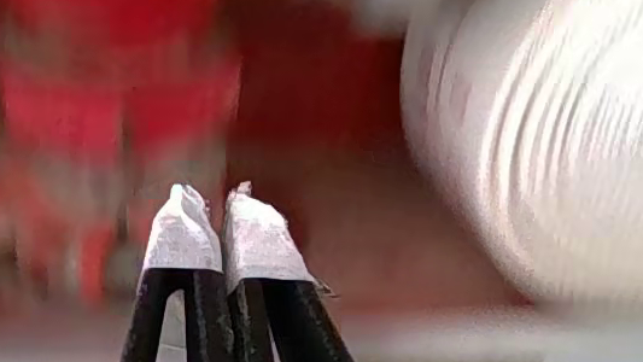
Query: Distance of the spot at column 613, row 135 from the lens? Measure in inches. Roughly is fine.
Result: Approx. 11 inches.
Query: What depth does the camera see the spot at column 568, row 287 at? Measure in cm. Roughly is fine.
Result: Approx. 32 centimetres.
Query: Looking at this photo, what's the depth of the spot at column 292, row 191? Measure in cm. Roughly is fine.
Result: Approx. 38 centimetres.
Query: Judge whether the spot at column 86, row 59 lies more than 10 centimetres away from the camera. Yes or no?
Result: Yes.
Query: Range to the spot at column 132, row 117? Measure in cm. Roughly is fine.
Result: Approx. 26 centimetres.
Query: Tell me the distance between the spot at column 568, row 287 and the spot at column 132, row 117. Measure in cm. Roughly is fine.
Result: Approx. 18 centimetres.
